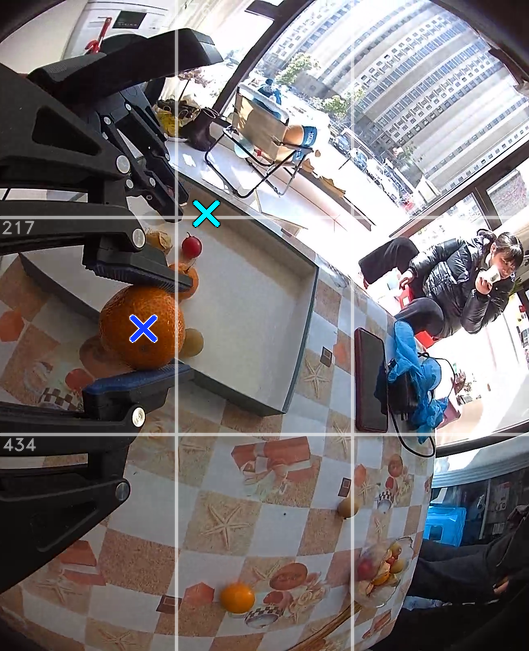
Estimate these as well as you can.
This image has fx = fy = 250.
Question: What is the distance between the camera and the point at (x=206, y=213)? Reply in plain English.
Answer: 12.0 inches or so.

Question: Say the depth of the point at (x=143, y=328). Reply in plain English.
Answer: 3.5 inches from the camera.

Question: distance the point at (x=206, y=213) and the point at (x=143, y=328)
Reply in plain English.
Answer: Estimated: 10.4 inches.

